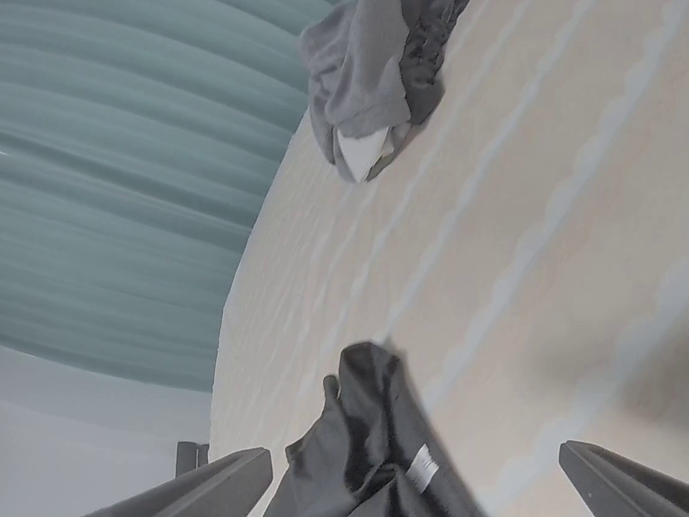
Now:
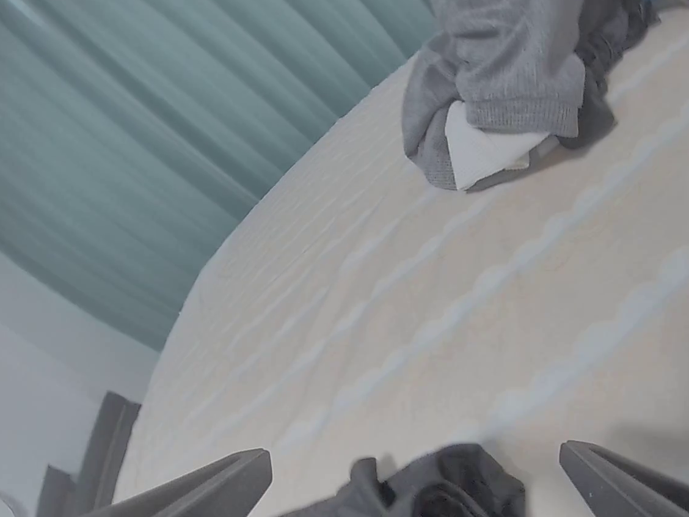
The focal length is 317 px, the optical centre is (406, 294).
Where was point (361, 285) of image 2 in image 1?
[322, 272]
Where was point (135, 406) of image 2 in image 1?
[205, 446]
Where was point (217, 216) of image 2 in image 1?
[223, 257]
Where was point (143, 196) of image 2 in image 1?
[152, 262]
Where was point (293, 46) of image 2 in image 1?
[232, 86]
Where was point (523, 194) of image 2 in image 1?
[394, 171]
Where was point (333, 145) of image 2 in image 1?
[293, 163]
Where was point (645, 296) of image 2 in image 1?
[449, 218]
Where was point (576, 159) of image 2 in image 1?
[422, 131]
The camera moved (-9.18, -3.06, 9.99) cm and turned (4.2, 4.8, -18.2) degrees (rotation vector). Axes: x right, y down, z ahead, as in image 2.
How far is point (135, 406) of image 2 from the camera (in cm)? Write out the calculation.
Same point in image 1: (205, 446)
Lens distortion: too large to triangulate
Depth by eye ≈ 176.2 cm
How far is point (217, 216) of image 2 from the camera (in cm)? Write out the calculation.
Same point in image 1: (223, 257)
Lens distortion: too large to triangulate
Depth by eye ≈ 152.8 cm
